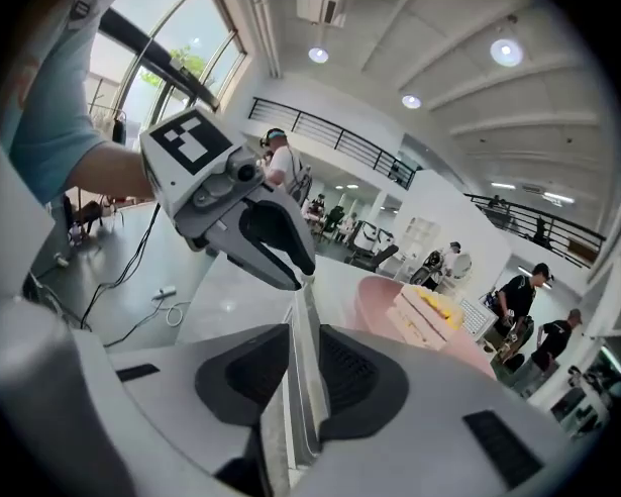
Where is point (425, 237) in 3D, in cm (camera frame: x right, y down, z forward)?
(302.8, -28.1, 346.4)

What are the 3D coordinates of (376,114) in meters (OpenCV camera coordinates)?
(2.200, -4.446, 3.874)

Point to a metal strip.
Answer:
(306, 336)

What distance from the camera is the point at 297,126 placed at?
4027 millimetres

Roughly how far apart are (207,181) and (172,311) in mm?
1341

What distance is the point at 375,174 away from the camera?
15.298 ft

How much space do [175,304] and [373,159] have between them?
5935 mm

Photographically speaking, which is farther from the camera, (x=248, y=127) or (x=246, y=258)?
(x=248, y=127)

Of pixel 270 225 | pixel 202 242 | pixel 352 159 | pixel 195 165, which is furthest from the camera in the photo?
pixel 352 159

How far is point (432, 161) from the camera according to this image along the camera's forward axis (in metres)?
4.38

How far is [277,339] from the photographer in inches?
3.46

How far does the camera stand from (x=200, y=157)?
96 mm

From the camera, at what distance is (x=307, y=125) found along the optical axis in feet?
13.19

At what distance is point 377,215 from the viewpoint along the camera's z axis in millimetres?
5189

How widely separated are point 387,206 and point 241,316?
6.04m

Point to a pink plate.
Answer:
(389,302)

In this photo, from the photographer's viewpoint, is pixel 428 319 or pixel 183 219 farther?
pixel 428 319

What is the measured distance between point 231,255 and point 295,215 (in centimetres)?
7.6

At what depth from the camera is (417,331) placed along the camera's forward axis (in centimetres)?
14.6
